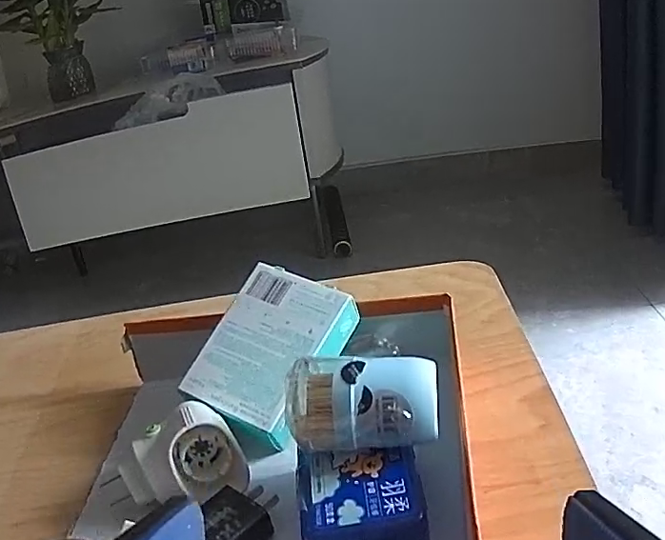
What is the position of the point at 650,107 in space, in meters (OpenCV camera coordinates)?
(0.604, -0.326, 1.257)

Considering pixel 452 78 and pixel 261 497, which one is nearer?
pixel 261 497

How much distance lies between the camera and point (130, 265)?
1.594 meters

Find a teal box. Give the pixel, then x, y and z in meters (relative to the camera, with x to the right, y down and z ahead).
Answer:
(269, 354), at (-0.035, 0.047, 0.395)

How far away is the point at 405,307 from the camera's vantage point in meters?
0.434

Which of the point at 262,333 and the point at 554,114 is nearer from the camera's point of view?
the point at 262,333

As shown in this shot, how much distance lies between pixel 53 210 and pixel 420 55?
0.878 meters

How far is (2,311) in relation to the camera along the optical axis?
4.933 feet

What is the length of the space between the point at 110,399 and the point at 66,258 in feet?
4.389

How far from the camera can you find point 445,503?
1.047 feet

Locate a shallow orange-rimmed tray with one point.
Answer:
(478, 430)

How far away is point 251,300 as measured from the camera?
1.374 ft

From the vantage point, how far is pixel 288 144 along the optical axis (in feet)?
4.129

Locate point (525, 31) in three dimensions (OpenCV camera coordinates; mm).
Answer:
(439, -563, 1559)

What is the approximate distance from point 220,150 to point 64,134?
1.128 feet

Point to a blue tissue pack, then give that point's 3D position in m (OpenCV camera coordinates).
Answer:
[364,511], at (0.013, 0.104, 0.296)

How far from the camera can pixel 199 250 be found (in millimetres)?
1606

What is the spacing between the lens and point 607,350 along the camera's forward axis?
1038 mm

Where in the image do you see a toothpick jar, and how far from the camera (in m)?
[364, 397], 0.316 m

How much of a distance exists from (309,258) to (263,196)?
216 millimetres

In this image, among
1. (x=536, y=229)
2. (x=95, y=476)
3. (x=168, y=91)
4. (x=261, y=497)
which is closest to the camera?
(x=261, y=497)
